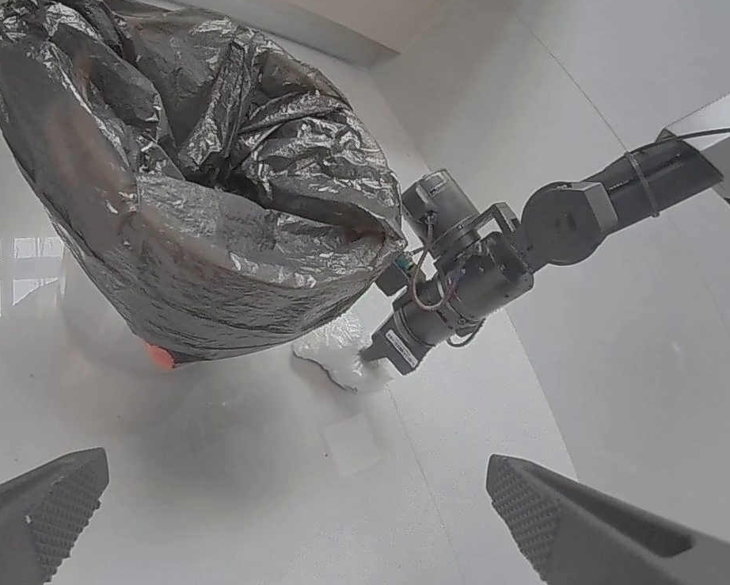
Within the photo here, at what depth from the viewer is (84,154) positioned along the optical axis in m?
0.141

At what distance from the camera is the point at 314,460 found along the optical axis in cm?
43.8

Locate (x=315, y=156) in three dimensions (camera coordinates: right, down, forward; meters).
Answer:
(-0.035, -0.101, 0.294)

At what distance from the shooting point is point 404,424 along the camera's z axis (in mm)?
557

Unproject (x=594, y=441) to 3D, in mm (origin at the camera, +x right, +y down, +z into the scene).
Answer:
(491, 316, 810)

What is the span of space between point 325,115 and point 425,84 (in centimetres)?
79.9

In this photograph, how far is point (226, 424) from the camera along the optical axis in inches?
15.18

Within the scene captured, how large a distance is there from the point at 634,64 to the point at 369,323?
72.2cm

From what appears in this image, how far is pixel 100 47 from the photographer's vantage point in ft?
0.495

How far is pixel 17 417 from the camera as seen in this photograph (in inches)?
9.93

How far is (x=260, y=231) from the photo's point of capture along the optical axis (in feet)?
0.638

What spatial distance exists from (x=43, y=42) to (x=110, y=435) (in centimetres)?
30.8

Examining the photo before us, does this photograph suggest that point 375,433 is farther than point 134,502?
Yes

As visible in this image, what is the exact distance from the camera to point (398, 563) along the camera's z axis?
448 mm

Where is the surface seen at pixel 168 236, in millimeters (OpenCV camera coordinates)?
(-82, -23, 157)

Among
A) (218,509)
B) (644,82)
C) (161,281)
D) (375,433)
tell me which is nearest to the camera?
(161,281)

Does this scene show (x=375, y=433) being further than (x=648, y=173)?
Yes

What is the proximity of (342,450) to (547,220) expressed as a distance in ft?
1.113

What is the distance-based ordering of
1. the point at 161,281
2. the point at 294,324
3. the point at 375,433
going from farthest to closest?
the point at 375,433 > the point at 294,324 > the point at 161,281

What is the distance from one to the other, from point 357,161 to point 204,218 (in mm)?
158

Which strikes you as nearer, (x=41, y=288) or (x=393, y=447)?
(x=41, y=288)

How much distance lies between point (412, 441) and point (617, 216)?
15.74 inches

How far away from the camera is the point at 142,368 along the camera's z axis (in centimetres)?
34.8
